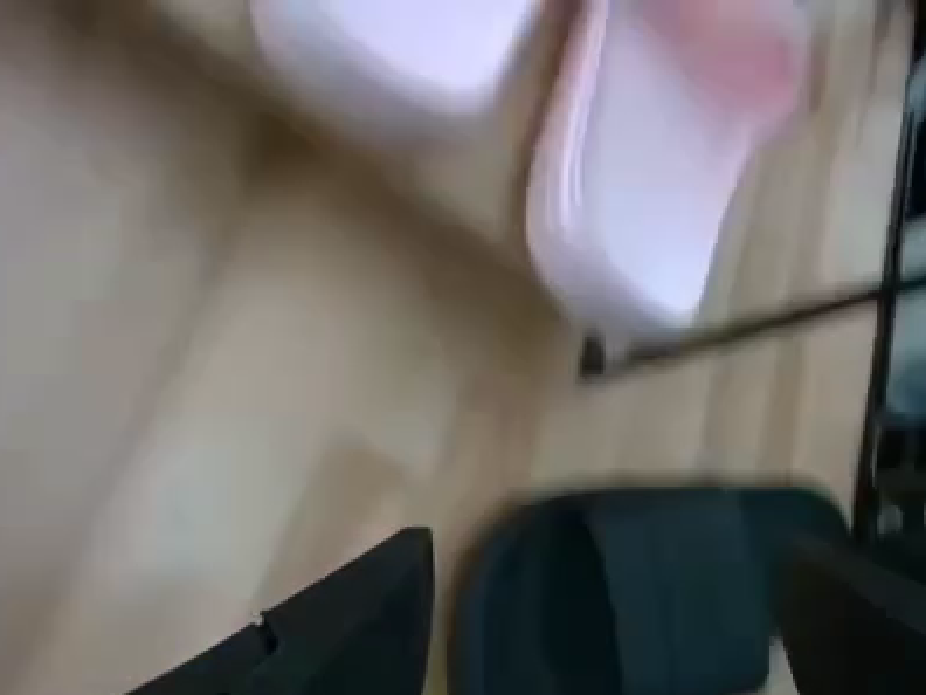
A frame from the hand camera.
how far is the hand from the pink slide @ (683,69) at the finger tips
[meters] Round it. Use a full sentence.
The distance separating the pink slide @ (683,69) from the fingertips is 0.25 m.

